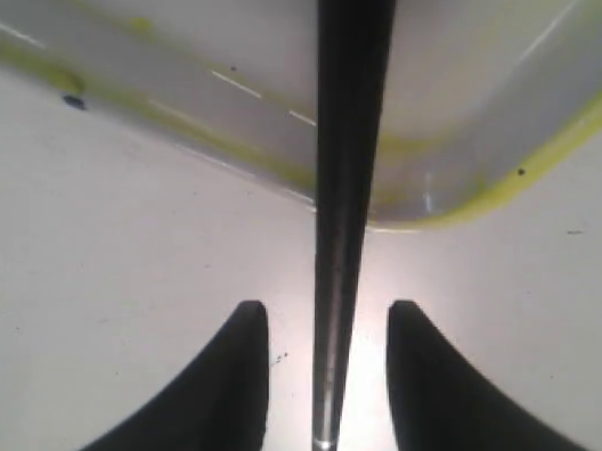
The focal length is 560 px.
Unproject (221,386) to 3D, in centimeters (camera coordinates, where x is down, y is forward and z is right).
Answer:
(2.4, 8.5, -1.2)

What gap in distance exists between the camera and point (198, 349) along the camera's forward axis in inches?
8.53

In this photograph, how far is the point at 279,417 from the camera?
258mm

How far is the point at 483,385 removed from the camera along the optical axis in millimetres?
85

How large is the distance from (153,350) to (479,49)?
6.52 inches

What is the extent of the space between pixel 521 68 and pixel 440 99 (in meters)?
0.017

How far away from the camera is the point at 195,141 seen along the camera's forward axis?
0.421ft

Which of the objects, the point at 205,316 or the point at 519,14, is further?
the point at 205,316

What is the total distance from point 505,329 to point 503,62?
0.105 m

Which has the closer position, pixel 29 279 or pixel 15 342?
pixel 29 279

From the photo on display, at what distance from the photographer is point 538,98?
0.371 ft

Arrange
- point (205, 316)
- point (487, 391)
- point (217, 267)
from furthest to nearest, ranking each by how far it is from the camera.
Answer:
point (205, 316), point (217, 267), point (487, 391)

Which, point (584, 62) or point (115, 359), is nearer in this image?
point (584, 62)

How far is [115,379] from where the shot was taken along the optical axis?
9.64 inches

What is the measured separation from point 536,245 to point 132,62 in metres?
0.113

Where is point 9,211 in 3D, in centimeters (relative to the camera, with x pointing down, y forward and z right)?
(-0.4, 16.5, -8.3)

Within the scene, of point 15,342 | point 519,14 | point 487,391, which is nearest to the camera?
point 487,391

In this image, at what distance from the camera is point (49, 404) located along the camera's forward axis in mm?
274

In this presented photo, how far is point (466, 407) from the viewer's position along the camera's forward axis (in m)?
0.078

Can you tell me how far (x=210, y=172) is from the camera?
0.144m

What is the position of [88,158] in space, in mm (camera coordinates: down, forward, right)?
(-17, 145, -54)

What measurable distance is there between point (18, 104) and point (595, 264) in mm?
156
